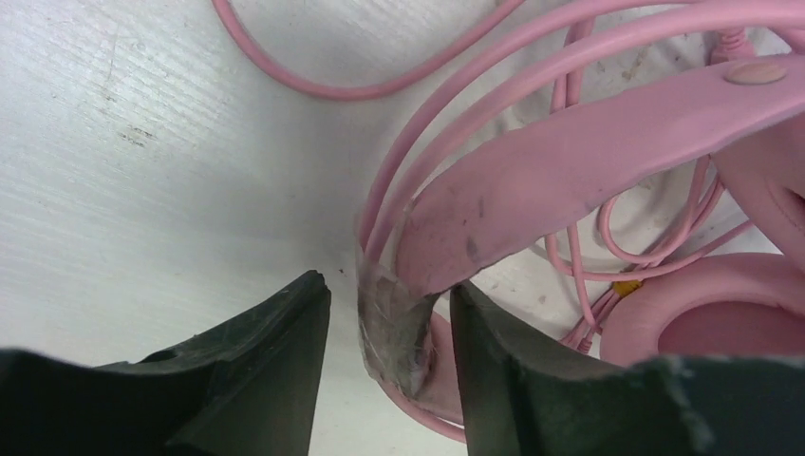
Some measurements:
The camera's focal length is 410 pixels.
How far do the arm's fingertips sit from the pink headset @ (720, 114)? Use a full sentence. The straight-line distance between the gripper tips and the pink headset @ (720, 114) is 105 millimeters.
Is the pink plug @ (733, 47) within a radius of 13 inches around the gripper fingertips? yes
